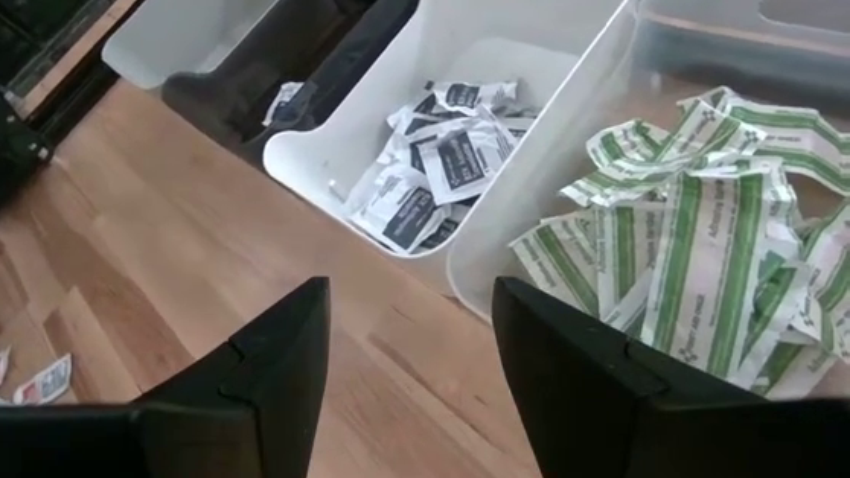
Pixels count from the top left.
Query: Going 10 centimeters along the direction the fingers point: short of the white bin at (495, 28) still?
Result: Yes.
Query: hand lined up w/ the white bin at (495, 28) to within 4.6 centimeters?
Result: No.
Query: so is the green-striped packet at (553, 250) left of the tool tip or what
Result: No.
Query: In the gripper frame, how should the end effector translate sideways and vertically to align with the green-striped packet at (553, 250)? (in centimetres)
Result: 7.4 centimeters to the right, 4.3 centimeters down.
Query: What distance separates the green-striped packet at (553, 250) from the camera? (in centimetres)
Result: 22.9 centimeters.
